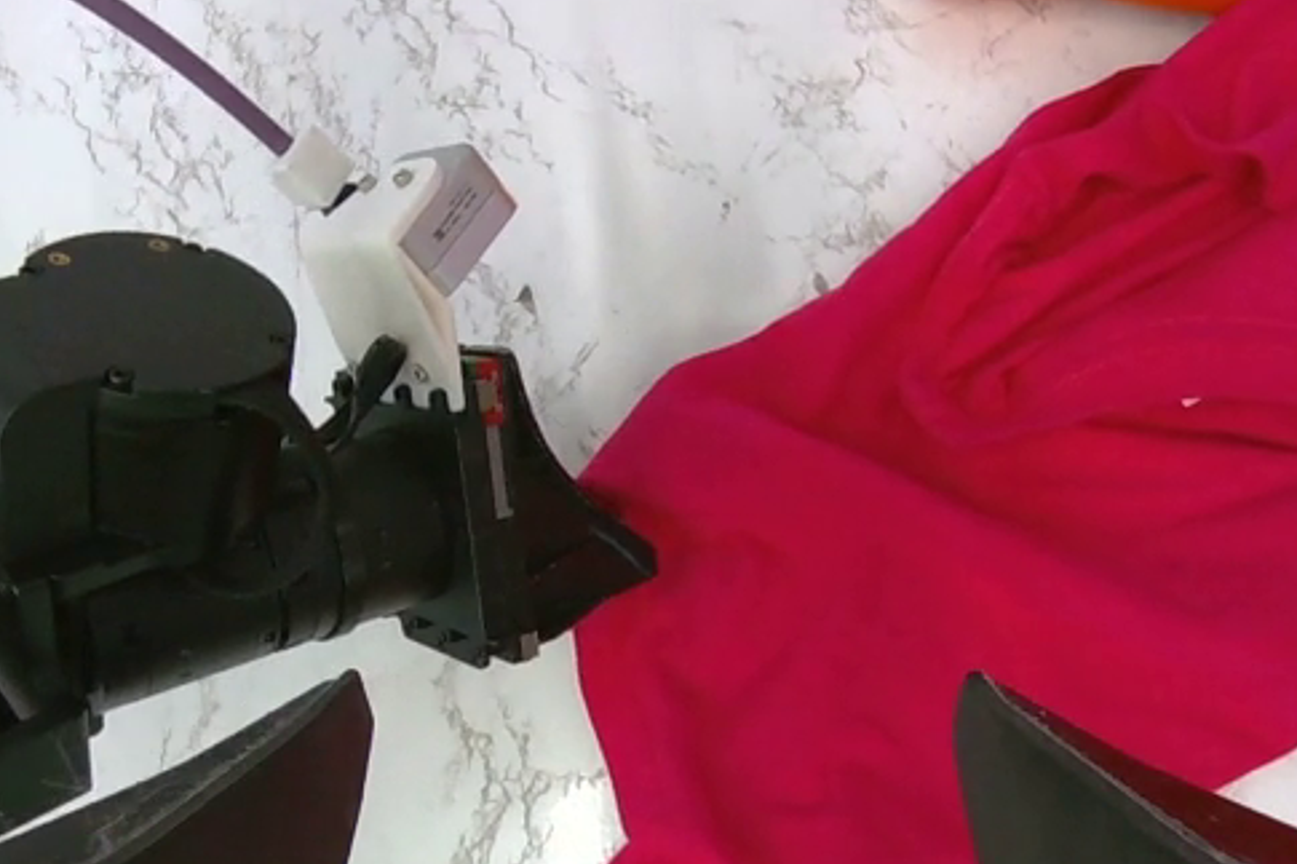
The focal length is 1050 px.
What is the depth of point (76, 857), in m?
0.086
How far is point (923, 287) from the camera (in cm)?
39.0
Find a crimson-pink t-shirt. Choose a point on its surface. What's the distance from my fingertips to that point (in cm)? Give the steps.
Where the fingertips would meet: pixel (655, 705), depth ≈ 14.9 cm
Crimson-pink t-shirt: pixel (1049, 504), depth ≈ 37.3 cm
Forward = object depth − fingertip depth = 37.3 − 14.9 = 22.4 cm
Right of the fingertips ≈ 13.8 cm
Down from the fingertips ≈ -4.0 cm
Total distance = √(forward² + right² + down²) = √(22.4² + 13.8² + (-4.0)²) = 26.6 cm
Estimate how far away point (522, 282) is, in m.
0.458
